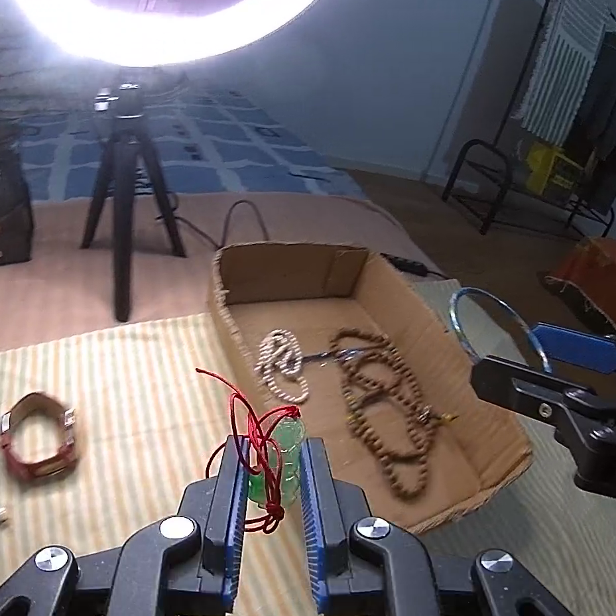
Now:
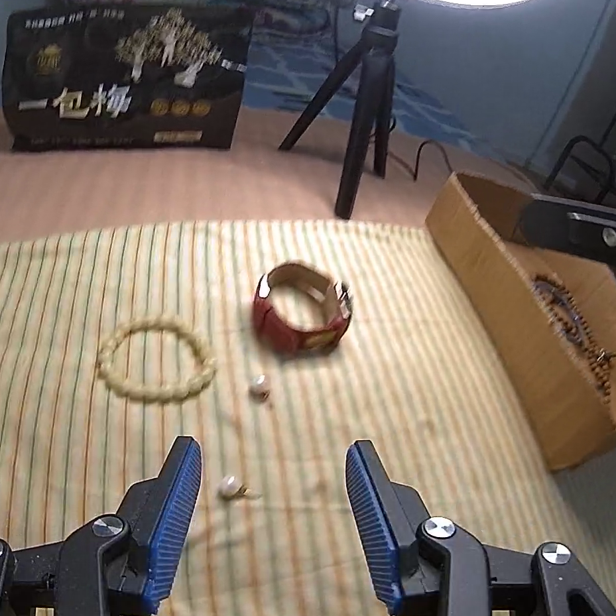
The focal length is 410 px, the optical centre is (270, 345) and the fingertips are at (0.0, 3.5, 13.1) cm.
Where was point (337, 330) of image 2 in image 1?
[65, 457]
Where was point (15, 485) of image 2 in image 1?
out of view
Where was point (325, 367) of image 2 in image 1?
[59, 492]
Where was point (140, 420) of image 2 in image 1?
out of view
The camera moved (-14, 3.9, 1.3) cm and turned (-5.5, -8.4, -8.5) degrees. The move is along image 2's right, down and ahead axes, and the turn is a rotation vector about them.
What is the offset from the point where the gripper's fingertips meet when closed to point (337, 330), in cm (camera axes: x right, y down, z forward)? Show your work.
Match in image 1: (65, 457)
Lens distortion: too large to triangulate
Depth ≈ 23.3 cm
Right of the camera = (x − centre x) × depth / focal length = (337 − 270) × 23.3 / 410 = 3.8 cm
Down from the camera = (y − centre y) × depth / focal length = (330 − 345) × 23.3 / 410 = -0.9 cm
Offset = (right, down, depth) − fingertips = (3.8, -0.9, 23.3) − (0.0, 3.5, 13.1) = (3.8, -4.4, 10.2) cm
Between the fingers? no
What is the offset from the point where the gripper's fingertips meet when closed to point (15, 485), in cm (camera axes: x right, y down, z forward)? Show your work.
Match in image 1: out of view, so can't triangulate
Depth ≈ 15.4 cm
Right of the camera ≈ -11.8 cm
Down from the camera ≈ 6.5 cm
Offset = (right, down, depth) − fingertips = (-11.8, 6.5, 15.4) − (0.0, 3.5, 13.1) = (-11.8, 3.0, 2.3) cm
Between the fingers? no
